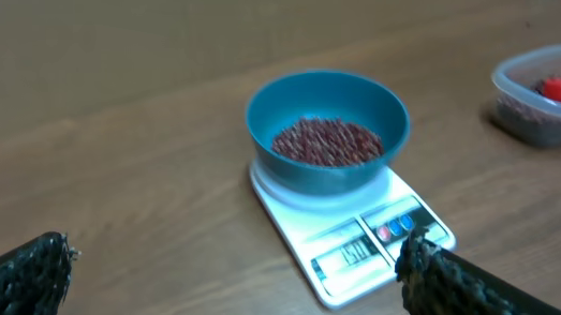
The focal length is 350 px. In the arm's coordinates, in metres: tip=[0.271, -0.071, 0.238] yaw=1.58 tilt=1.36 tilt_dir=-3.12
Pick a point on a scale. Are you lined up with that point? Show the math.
Scale: at (351, 227)
Spot straight below the gripper: below the image
Error right in the image ≈ 0.101 m
Error up in the image ≈ 0.164 m
Image right, in the arm's axes = (cos(yaw), sin(yaw)) = (cos(1.58), sin(1.58)) = (-0.009, 1.000)
Image up, in the arm's axes = (-sin(yaw), cos(yaw)) = (-1.000, -0.009)
Move = error right × image right + error up × image up = 0.101 × (-0.009, 1.000) + 0.164 × (-1.000, -0.009) = (-0.165, 0.100) m
Goal = tip + move = (0.271, -0.071) + (-0.165, 0.100) = (0.106, 0.029) m
Distance to move = √((-0.165)² + 0.100²) = 0.193 m
Lined up (within 0.02 m)? 0.193 ≥ 0.02, so no
